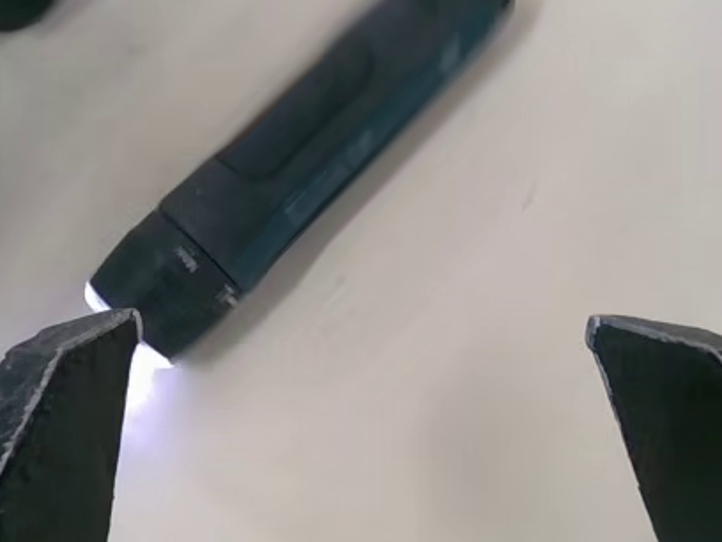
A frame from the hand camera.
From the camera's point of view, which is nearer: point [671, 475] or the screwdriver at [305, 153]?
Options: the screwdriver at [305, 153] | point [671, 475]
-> point [671, 475]
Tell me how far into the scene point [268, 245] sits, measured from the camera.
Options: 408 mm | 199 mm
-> 199 mm
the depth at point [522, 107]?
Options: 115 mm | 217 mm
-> 217 mm
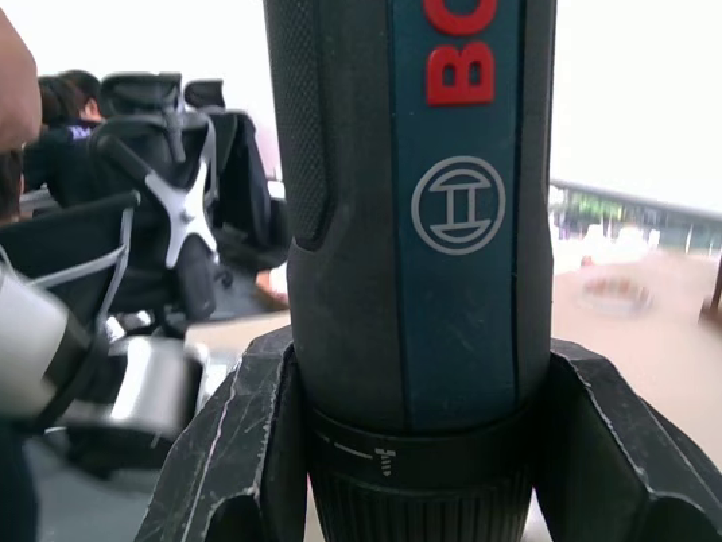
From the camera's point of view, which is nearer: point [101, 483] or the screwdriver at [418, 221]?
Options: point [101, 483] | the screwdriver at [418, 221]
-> the screwdriver at [418, 221]
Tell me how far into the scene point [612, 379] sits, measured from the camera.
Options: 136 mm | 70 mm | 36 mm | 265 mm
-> 70 mm
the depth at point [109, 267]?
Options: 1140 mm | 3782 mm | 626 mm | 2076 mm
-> 1140 mm
